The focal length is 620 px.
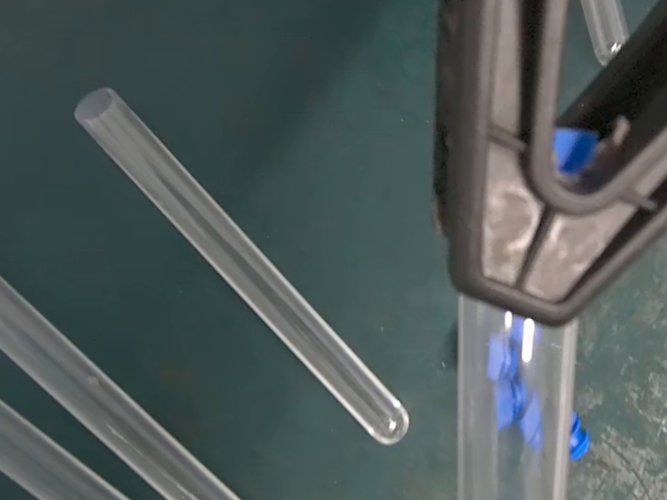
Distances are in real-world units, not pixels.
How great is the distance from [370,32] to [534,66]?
18.3 centimetres

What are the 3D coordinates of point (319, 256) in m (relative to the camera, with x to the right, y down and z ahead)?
(-0.002, 0.002, 0.229)

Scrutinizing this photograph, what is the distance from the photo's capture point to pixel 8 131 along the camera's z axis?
25.4cm

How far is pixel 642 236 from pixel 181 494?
197 mm

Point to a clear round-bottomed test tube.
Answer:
[508, 459]

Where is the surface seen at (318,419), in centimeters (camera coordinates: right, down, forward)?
(-0.3, 5.5, 22.2)

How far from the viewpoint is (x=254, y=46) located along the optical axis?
0.794 ft

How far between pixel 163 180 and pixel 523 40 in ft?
0.64

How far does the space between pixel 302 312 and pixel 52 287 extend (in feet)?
0.27

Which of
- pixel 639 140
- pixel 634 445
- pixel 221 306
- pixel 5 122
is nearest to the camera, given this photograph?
pixel 639 140

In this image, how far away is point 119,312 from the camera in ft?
0.78

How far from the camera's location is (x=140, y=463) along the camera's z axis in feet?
0.76

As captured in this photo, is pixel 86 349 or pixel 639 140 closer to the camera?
pixel 639 140

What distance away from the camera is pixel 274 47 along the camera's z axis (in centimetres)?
24.1

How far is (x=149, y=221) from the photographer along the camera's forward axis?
0.791 ft

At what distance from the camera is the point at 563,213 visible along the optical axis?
0.07 meters

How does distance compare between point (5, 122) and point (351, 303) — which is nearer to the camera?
point (351, 303)

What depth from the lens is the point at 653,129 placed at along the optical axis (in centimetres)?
6.3
